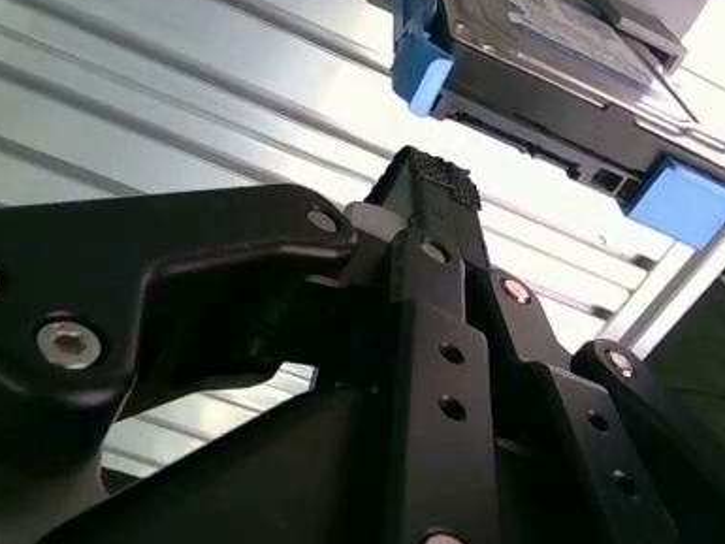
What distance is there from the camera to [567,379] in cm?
10.1

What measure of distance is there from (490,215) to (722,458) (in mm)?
297

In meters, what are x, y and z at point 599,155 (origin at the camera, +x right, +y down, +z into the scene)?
(0.065, -0.032, 0.201)

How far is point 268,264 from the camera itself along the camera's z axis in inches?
3.97

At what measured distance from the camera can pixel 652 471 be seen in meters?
0.105

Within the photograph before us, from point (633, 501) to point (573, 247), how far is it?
1.106 feet

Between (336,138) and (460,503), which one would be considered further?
(336,138)

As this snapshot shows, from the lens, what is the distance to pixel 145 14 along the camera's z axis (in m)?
0.336

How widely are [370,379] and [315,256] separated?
19 millimetres

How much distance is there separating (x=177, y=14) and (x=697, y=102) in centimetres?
25.0

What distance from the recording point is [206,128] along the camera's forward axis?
0.369 meters

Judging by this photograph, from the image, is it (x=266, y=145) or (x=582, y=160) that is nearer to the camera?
(x=582, y=160)

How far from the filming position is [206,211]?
9.9 cm

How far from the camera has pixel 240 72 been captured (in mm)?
352

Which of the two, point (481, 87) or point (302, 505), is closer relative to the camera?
point (302, 505)

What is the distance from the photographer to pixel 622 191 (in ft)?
0.684

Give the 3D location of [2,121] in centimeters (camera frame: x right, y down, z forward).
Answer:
(-17.8, -7.5, 36.9)
